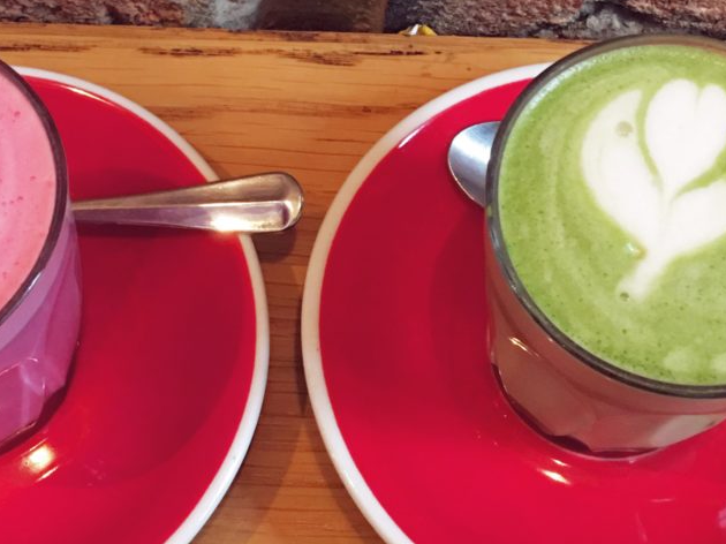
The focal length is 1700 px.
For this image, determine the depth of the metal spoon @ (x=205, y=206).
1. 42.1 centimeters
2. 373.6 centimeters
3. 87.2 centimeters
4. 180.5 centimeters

1. 42.1 centimeters

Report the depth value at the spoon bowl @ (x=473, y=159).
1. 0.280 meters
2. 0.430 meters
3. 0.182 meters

2. 0.430 meters

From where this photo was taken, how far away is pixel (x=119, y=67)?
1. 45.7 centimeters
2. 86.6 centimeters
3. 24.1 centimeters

1. 45.7 centimeters

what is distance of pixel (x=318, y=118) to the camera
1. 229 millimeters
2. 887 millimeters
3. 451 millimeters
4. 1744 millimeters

3. 451 millimeters

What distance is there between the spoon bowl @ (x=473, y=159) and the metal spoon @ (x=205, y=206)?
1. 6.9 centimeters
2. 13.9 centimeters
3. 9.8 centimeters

1. 6.9 centimeters

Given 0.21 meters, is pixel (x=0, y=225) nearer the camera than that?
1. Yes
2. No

2. No

